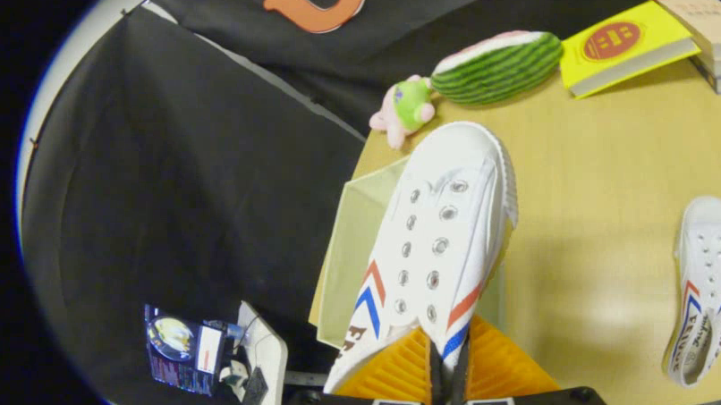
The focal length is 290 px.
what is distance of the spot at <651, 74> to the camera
26.1 cm
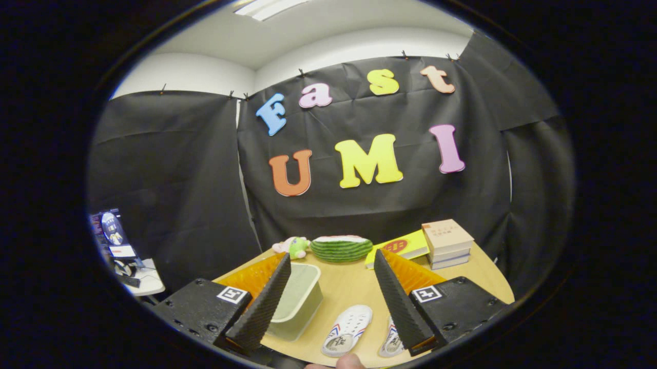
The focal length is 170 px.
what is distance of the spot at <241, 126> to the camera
109.3 cm
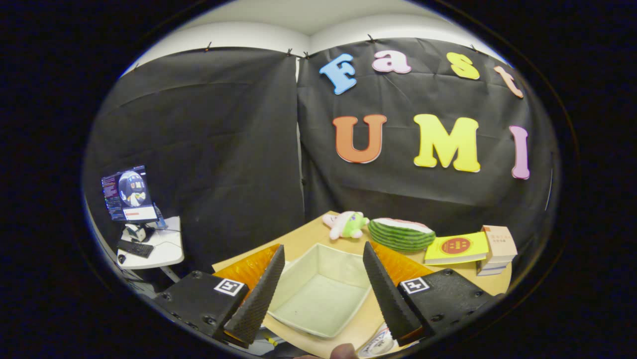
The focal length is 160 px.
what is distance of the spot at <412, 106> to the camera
61.7 cm
